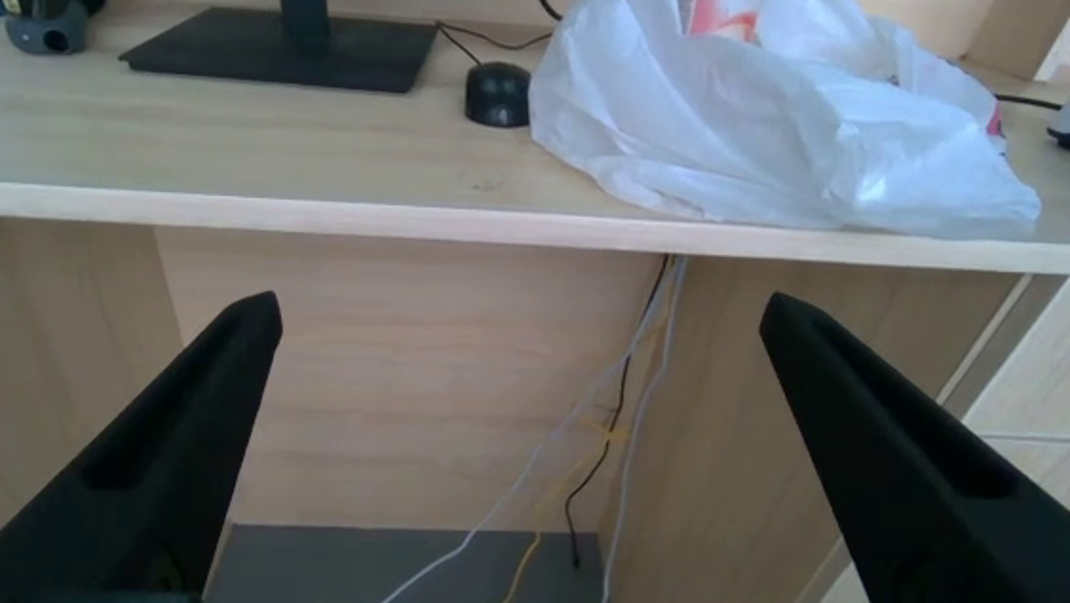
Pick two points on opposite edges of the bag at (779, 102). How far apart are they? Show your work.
Actual size ≈ 30.7 cm
Endpoints: (531, 86), (997, 117)
Size in the image = √((997 − 531)² + (117 − 86)²) = 467 px
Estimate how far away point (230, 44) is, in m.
0.53
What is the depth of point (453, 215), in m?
0.33
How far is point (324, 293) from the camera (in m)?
0.89
